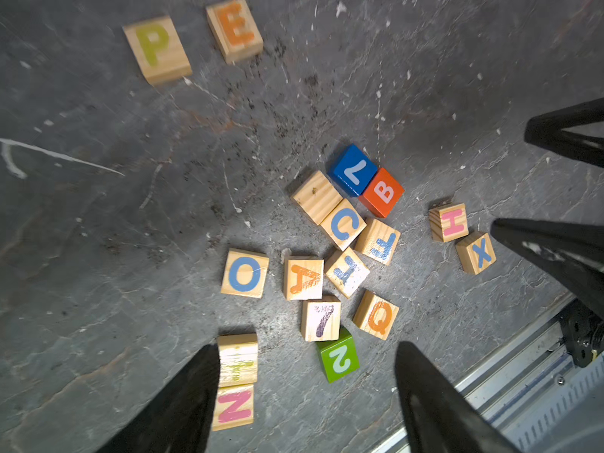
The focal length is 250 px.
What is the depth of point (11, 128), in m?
0.157
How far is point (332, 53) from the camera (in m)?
0.213
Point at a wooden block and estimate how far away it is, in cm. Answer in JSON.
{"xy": [153, 38], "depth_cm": 16.5}
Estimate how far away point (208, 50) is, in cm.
18.7
